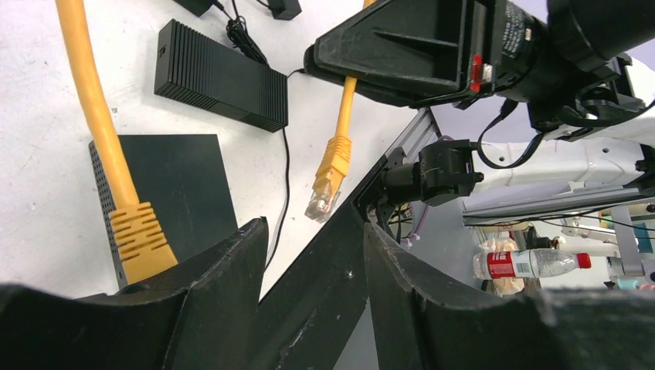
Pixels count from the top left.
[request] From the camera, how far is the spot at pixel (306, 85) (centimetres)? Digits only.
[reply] 46.5
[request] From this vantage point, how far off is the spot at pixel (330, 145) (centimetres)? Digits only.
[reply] 15.5
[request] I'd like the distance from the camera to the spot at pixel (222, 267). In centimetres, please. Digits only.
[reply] 9.0
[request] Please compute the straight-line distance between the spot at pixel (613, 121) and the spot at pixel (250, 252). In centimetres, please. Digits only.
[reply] 31.0
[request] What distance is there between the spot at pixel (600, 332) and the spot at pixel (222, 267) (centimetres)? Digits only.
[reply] 8.0
